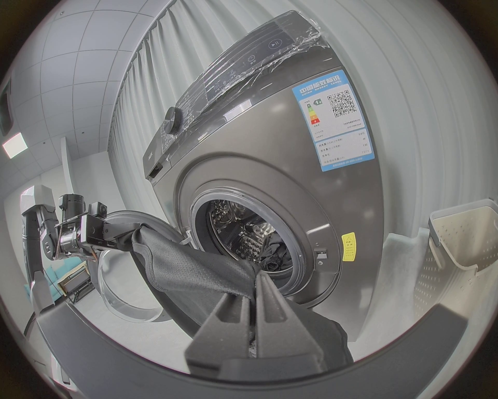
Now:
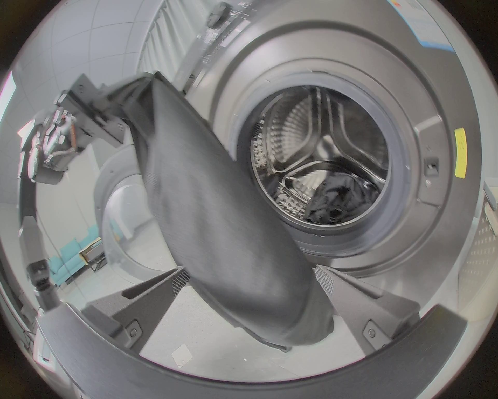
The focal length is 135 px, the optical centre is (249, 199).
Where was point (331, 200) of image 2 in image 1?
[273, 251]
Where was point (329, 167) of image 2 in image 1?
hidden
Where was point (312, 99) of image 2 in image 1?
hidden
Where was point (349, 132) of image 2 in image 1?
hidden
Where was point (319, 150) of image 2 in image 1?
hidden
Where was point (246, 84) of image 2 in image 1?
[197, 184]
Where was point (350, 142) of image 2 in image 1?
hidden
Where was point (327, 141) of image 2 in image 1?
hidden
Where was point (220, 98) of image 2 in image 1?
[182, 186]
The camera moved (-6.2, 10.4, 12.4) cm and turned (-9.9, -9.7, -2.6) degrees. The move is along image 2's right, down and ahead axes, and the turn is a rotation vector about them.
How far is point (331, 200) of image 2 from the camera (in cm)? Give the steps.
In image 1: (273, 251)
Lens distortion: too large to triangulate
Depth ≈ 32.4 cm
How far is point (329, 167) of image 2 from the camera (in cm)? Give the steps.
In image 1: hidden, so can't triangulate
Depth ≈ 42.3 cm
